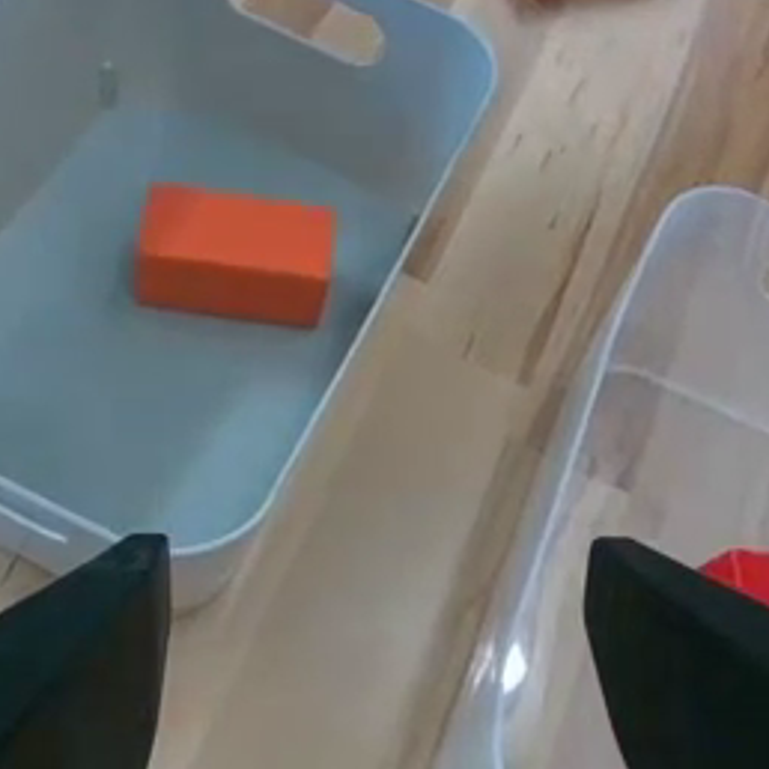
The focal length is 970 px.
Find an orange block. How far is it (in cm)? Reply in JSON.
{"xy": [236, 248], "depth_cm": 30.4}
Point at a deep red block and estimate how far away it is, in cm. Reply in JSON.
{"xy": [767, 573], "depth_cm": 27.9}
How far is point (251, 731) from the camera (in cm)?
27.0
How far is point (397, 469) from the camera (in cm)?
31.4
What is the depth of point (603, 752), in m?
0.281
